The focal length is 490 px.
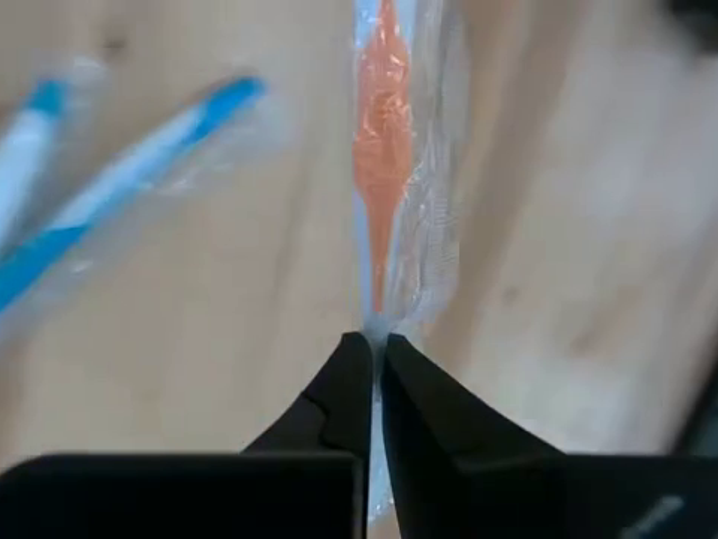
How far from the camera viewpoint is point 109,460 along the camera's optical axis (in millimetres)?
34

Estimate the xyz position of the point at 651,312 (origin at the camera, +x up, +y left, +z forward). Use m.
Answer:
(-0.032, -0.221, 0.381)

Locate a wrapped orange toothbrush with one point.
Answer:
[382,165]

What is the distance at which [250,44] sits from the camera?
0.549 feet

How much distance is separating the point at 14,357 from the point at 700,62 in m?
0.39

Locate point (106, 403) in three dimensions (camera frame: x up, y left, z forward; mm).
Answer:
(-52, 99, 183)

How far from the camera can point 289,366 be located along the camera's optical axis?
22.2cm

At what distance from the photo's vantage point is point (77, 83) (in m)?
0.14

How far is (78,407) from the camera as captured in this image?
17.7cm

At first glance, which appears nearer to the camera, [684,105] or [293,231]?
[293,231]

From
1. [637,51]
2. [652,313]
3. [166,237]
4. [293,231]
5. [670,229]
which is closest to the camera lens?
[166,237]

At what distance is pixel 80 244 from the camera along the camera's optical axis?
0.16 m

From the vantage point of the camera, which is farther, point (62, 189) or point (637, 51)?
point (637, 51)

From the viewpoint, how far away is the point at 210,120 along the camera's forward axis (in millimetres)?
168

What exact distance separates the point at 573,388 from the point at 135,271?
0.31 m

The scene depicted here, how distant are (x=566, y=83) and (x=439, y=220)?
98 mm

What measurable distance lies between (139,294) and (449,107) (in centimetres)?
15.3

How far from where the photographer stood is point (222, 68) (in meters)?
0.17
